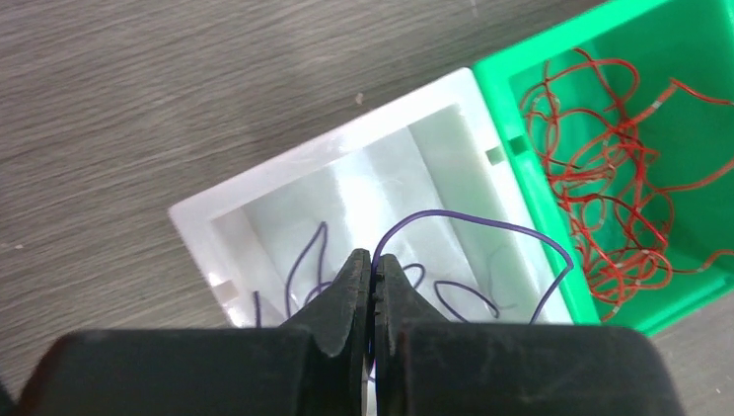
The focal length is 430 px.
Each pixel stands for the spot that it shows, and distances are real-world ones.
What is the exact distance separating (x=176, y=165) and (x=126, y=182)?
0.03 m

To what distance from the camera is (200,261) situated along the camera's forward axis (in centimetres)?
14.9

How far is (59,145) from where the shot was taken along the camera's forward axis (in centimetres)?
20.9

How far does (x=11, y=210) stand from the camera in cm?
20.9

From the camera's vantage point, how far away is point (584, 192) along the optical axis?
0.821ft

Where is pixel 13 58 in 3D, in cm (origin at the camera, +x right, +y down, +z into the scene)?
(-16.5, -7.0, 20.2)

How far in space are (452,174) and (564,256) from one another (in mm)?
61

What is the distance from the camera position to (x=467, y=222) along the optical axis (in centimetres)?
21.4

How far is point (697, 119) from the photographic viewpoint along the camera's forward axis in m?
0.20

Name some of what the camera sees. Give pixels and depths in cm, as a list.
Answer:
- white bin (201, 218): 14.9 cm

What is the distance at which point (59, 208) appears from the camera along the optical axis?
212 mm

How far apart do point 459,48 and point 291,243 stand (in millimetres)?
140

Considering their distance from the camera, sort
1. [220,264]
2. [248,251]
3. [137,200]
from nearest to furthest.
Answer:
[220,264], [248,251], [137,200]

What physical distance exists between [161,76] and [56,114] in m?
0.05

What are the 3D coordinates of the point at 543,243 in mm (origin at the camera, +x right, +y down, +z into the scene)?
(71, 14, 168)

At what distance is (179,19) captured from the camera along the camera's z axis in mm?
210

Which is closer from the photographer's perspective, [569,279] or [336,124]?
[569,279]
